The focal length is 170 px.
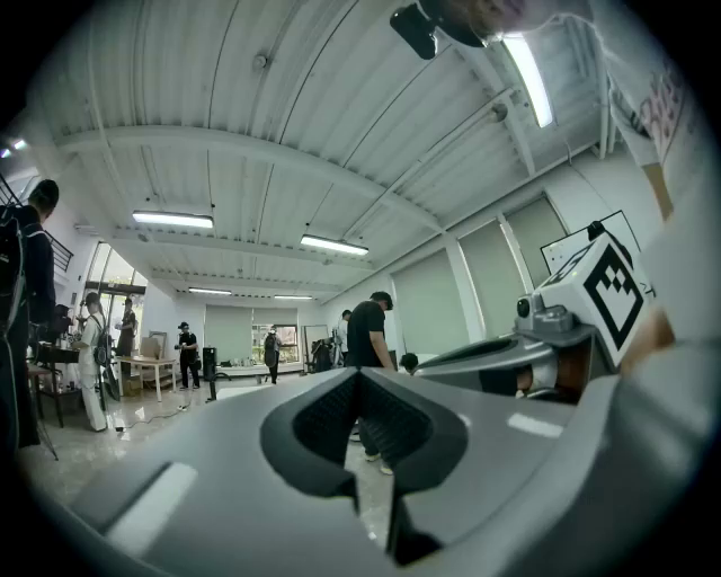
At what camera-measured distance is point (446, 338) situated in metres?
2.93

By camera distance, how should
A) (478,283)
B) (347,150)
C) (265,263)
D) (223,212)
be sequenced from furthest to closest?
(265,263) > (478,283) > (223,212) > (347,150)

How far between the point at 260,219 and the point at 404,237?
2564mm

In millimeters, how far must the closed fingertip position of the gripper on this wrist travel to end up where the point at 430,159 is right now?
2329

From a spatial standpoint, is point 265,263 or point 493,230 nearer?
point 493,230

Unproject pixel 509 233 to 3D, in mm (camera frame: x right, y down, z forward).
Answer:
(2331, -840, 2057)

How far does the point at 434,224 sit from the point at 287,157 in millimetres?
2302

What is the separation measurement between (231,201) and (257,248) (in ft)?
3.46

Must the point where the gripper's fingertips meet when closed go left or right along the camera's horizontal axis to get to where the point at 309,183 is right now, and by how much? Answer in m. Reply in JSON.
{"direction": "left", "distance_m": 0.607}

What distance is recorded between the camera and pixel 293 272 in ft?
13.76

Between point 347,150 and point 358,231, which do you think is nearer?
point 347,150

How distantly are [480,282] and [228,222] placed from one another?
13.590ft

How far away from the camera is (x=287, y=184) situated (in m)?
1.78

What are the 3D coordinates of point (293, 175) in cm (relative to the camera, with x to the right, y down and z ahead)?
(-74.9, -129.5, 167.2)

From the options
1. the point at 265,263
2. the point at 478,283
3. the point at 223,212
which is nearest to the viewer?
the point at 223,212

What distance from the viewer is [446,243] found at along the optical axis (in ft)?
9.52

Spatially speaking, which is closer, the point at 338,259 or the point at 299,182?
the point at 299,182

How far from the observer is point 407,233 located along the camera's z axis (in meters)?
3.11

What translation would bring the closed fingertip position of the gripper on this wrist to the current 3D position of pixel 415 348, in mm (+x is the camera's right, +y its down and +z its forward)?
(1211, 1267, 3364)

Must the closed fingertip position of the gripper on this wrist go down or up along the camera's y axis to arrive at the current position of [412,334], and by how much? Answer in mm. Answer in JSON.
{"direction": "down", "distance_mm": 959}

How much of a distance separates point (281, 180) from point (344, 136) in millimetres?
887

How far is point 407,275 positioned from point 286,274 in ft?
9.97

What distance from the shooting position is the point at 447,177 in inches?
73.54

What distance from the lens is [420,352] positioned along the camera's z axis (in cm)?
335.8

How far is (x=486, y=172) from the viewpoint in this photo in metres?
1.74

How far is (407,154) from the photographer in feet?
5.17

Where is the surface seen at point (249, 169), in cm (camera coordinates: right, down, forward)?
(-121.0, -131.4, 146.6)
